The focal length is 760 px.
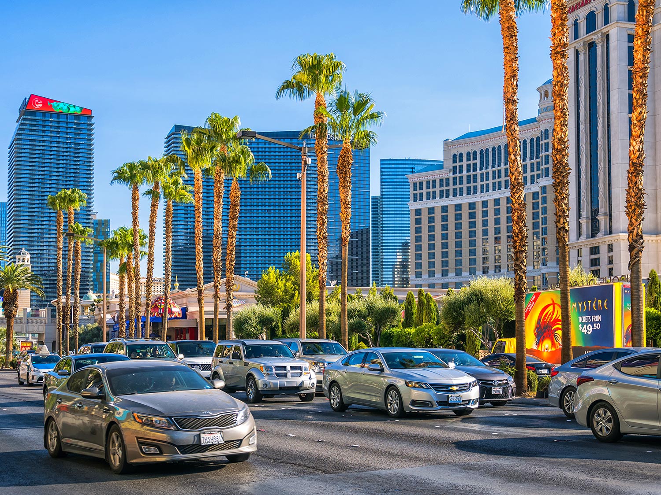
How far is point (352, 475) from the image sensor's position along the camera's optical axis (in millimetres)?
9625

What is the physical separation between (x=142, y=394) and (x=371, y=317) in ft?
142

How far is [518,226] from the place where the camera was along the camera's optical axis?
78.7 feet

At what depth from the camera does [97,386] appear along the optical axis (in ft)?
35.3

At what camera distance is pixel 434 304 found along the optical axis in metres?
52.1

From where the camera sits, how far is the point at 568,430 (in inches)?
573

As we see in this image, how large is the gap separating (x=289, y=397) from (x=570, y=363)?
10.5 m

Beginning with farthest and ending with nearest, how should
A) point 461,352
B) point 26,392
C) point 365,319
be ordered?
point 365,319 → point 26,392 → point 461,352

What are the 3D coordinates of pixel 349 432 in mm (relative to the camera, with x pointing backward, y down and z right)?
(-14360, 3487, 366)

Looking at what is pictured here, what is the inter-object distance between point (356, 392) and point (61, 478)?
30.3ft

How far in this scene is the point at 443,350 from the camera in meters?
20.7

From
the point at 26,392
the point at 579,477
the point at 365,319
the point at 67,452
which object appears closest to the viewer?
the point at 579,477

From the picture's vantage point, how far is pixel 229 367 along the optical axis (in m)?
23.2

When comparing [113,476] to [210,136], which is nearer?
[113,476]

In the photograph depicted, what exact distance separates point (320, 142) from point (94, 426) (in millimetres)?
24170

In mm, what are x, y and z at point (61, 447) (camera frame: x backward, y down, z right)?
(-11163, 2938, -3937)

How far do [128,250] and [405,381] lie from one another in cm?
5596

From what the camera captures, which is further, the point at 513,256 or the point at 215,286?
the point at 215,286

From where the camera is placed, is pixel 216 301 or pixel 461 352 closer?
pixel 461 352

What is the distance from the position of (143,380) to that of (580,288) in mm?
22878

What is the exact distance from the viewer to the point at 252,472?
9.97m

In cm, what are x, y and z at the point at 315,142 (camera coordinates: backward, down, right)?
(-3303, -456, -63)

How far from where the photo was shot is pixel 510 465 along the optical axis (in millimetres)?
10274
